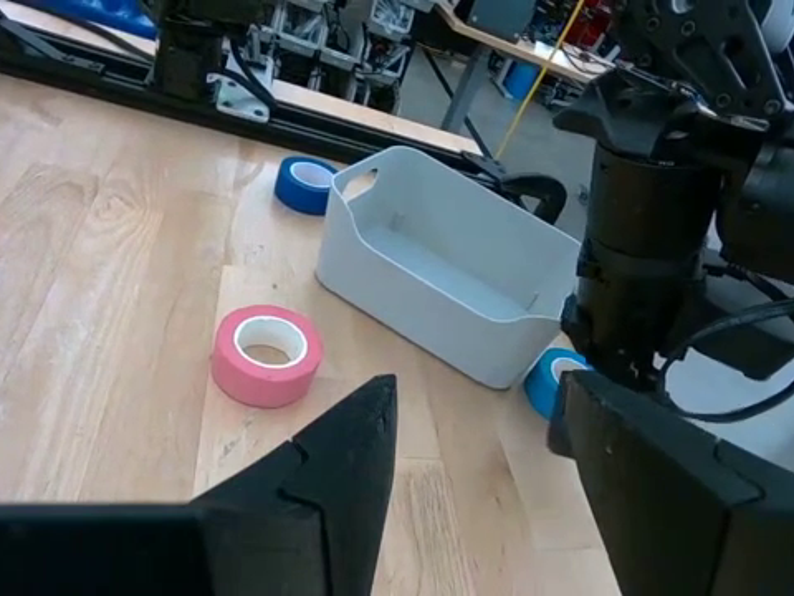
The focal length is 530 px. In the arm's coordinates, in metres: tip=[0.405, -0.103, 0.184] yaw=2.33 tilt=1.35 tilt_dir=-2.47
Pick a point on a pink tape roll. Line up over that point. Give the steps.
Pink tape roll: at (267, 386)
Where the gripper would land: below the picture
Offset right in the picture ≈ -0.048 m
Offset up in the picture ≈ 0.142 m
Picture right, in the arm's axes = (cos(yaw), sin(yaw)) = (cos(2.33), sin(2.33)) = (-0.688, 0.725)
Picture up, in the arm's axes = (-sin(yaw), cos(yaw)) = (-0.725, -0.688)
Move = offset right · picture right + offset up · picture up = -0.048 · (-0.688, 0.725) + 0.142 · (-0.725, -0.688) = (-0.070, -0.132) m
Target = tip + move = (0.405, -0.103) + (-0.070, -0.132) = (0.335, -0.235) m
Distance to move = √((-0.070)² + (-0.132)²) = 0.149 m
Already lined up (within 0.02 m)? 0.149 ≥ 0.02, so no
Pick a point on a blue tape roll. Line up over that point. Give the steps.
Blue tape roll: at (303, 181)
Where the gripper would land: below the picture
Offset right in the picture ≈ -0.078 m
Offset up in the picture ≈ 0.371 m
Picture right, in the arm's axes = (cos(yaw), sin(yaw)) = (cos(2.33), sin(2.33)) = (-0.688, 0.725)
Picture up, in the arm's axes = (-sin(yaw), cos(yaw)) = (-0.725, -0.688)
Move = offset right · picture right + offset up · picture up = -0.078 · (-0.688, 0.725) + 0.371 · (-0.725, -0.688) = (-0.215, -0.312) m
Target = tip + move = (0.405, -0.103) + (-0.215, -0.312) = (0.190, -0.415) m
Distance to move = √((-0.215)² + (-0.312)²) = 0.379 m
Already lined up (within 0.02 m)? 0.379 ≥ 0.02, so no
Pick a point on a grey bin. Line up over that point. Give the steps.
Grey bin: at (439, 257)
Where the gripper would land: below the picture
Offset right in the picture ≈ 0.061 m
Offset up in the picture ≈ 0.362 m
Picture right, in the arm's axes = (cos(yaw), sin(yaw)) = (cos(2.33), sin(2.33)) = (-0.688, 0.725)
Picture up, in the arm's axes = (-sin(yaw), cos(yaw)) = (-0.725, -0.688)
Move = offset right · picture right + offset up · picture up = 0.061 · (-0.688, 0.725) + 0.362 · (-0.725, -0.688) = (-0.304, -0.205) m
Target = tip + move = (0.405, -0.103) + (-0.304, -0.205) = (0.101, -0.308) m
Distance to move = √((-0.304)² + (-0.205)²) = 0.367 m
Already lined up (within 0.02 m)? 0.367 ≥ 0.02, so no
